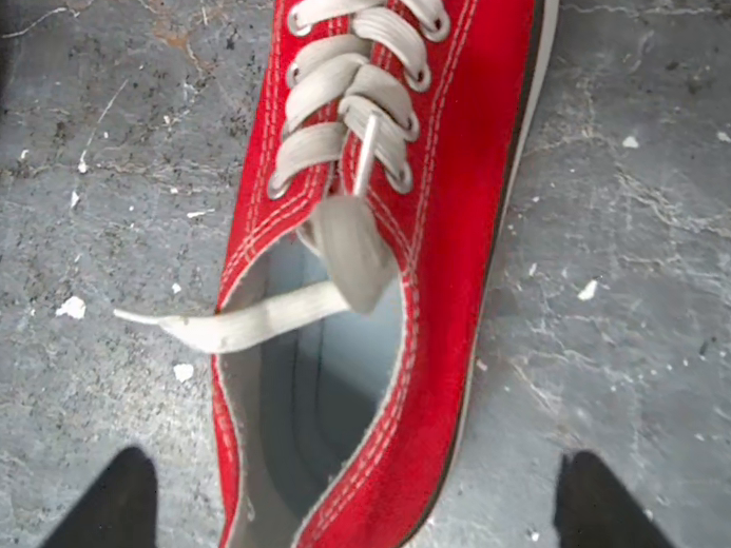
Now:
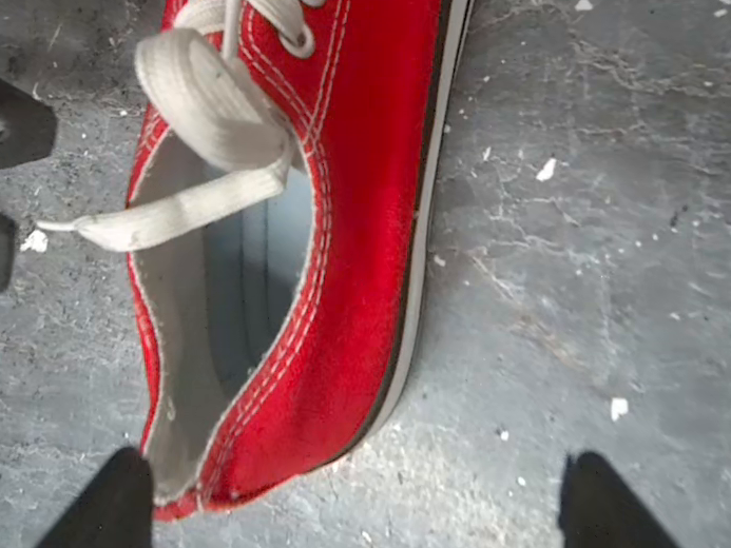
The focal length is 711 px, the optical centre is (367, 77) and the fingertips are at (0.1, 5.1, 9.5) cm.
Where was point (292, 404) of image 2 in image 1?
[367, 511]
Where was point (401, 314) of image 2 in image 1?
[457, 422]
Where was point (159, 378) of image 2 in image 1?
[238, 478]
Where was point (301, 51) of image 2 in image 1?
[402, 186]
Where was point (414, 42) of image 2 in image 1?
[488, 172]
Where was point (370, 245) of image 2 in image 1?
[440, 361]
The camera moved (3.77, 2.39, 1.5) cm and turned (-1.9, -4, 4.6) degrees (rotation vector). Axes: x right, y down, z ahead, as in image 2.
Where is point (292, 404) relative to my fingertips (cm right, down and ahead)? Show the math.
In image 1: (367, 511)
Lens distortion: small
Corrected for the turn = (367, 511) rotated by (1.9, 4, -4.6) degrees = (450, 478)
Shift in x = 450 - 292 = 158 px
Pixels from centre = 450 - 367 = 83 px
Depth = (focal length × move right - pixels from centre × move ahead) / shift = (711 × 3.77 - 83 × 1.5) / 158 = (2680.47 - 124.5) / 158 = 2555.97 / 158 = 16.2 cm
Right of the camera ≈ -1.7 cm
Down from the camera ≈ 7.0 cm
Offset = (right, down, depth) - fingertips = (-1.7, 7.0, 16.2) - (0.1, 5.1, 9.5) = (-1.8, 1.9, 6.7) cm
Between the fingers? no
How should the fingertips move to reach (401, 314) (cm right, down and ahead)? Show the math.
In image 1: (457, 422)
Lens distortion: small
Corrected for the turn = (457, 422) rotated by (1.9, 4, -4.6) degrees = (533, 387)
Shift in x = 533 - 401 = 132 px
Pixels from centre = 533 - 367 = 166 px
Depth = (focal length × move right - pixels from centre × move ahead) / shift = (711 × 3.77 - 166 × 1.5) / 132 = (2680.47 - 249) / 132 = 2431.47 / 132 = 18.4 cm
Right of the camera ≈ 0.9 cm
Down from the camera ≈ 5.7 cm
Offset = (right, down, depth) - fingertips = (0.9, 5.7, 18.4) - (0.1, 5.1, 9.5) = (0.8, 0.6, 8.9) cm
Between the fingers? no
